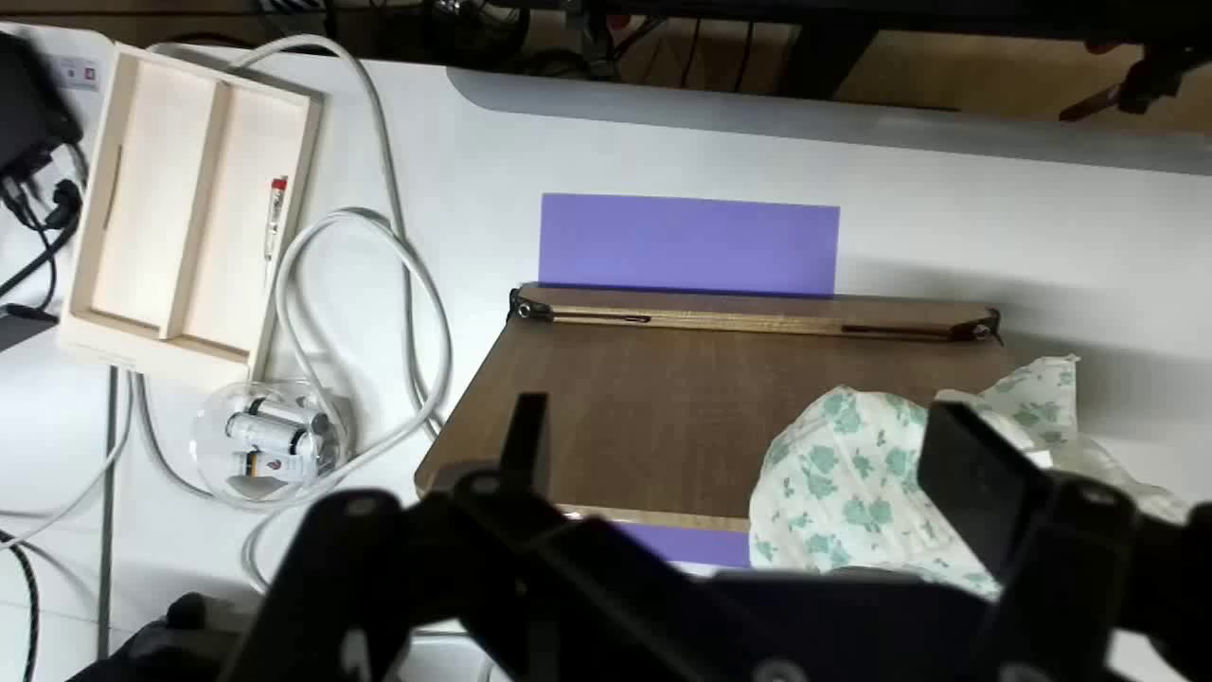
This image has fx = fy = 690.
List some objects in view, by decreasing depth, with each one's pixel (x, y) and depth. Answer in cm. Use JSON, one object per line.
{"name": "white battery", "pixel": [254, 464], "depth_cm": 64.7}
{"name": "red and white pen", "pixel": [278, 186], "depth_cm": 64.3}
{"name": "wooden tray", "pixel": [193, 195], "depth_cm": 63.8}
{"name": "white battery", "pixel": [315, 421], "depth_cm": 63.0}
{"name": "clear plastic container", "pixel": [262, 445], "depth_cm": 62.0}
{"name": "purple paper sheet", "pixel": [698, 546], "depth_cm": 61.8}
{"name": "white battery", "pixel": [264, 434], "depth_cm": 61.8}
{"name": "purple paper sheet", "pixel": [605, 241], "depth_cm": 61.8}
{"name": "brown wooden board", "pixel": [664, 426], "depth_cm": 45.2}
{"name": "floral cloth", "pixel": [838, 488], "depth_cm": 35.3}

